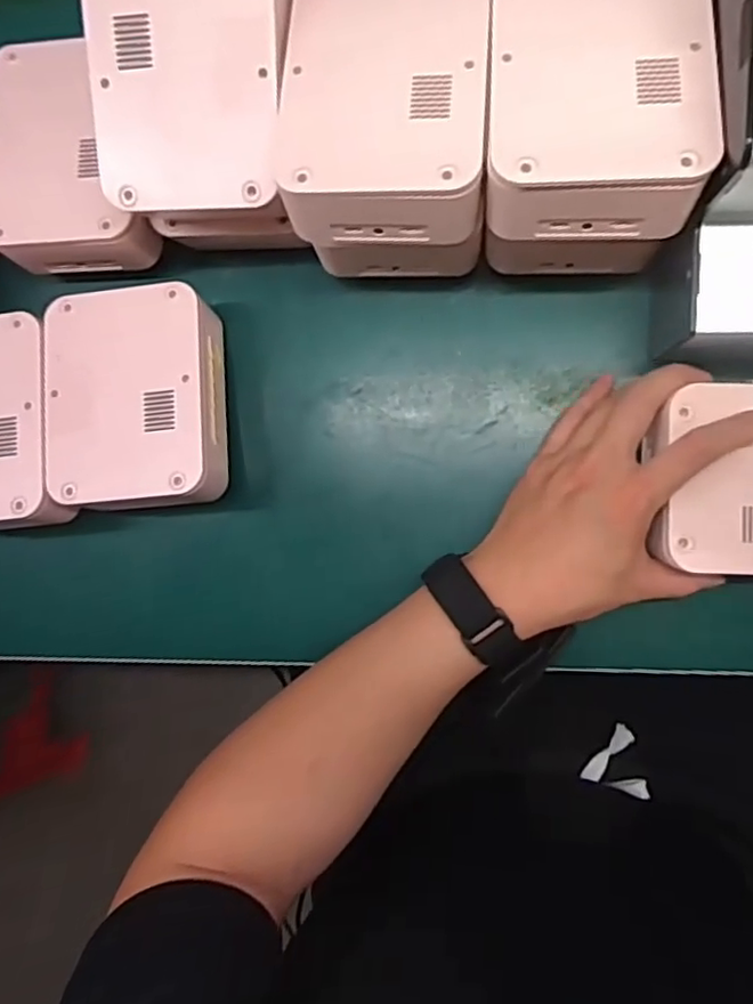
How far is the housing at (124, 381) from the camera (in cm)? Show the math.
Edges: (136, 286), (136, 508)
Physical size ≈ 13.9 cm
Size in the image = 508 - 286 = 222 px
Focal length ≈ 700 px
Distance from the camera = focal length * physical size / size in the image = 700 * 13.9 / 222 = 43.8 cm
